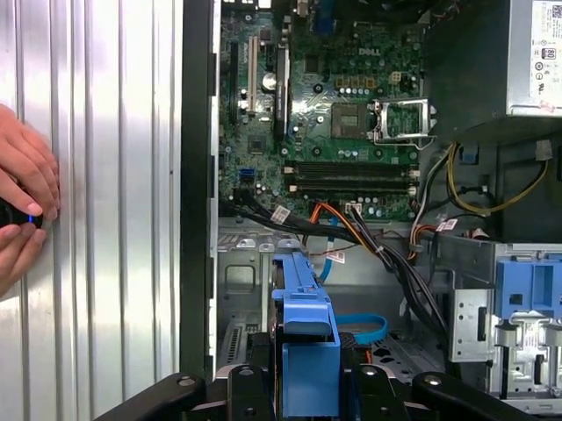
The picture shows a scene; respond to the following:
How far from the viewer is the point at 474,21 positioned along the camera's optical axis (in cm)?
32.8

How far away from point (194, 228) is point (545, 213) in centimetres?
35.6

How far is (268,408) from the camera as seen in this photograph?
9.0 cm

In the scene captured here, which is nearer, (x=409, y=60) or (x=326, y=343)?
(x=326, y=343)

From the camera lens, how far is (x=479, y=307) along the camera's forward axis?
28.3cm

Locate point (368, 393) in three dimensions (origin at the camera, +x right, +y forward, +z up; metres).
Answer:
(0.026, 0.099, -0.051)

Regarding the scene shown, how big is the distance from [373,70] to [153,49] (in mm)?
269

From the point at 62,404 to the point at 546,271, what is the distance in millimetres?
543

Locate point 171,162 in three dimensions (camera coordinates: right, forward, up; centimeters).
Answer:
(-13.1, 42.7, 6.4)

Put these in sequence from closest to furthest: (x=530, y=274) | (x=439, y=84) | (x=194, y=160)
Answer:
(x=194, y=160)
(x=530, y=274)
(x=439, y=84)

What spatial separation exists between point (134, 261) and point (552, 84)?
1.507 feet

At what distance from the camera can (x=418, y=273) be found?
38.1cm

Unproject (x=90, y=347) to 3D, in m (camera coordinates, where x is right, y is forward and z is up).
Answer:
(-0.235, 0.430, -0.166)

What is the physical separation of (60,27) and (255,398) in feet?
1.626

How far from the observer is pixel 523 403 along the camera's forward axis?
0.288 meters

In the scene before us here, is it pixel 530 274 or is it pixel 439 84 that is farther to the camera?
pixel 439 84

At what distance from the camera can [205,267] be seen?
258mm

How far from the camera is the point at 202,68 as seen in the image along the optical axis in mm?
252

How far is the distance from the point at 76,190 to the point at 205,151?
0.840 ft

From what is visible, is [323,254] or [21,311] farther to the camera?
[21,311]

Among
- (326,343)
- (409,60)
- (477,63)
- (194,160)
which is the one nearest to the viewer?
(326,343)

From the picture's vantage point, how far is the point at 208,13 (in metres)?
0.252

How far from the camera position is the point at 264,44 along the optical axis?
406mm
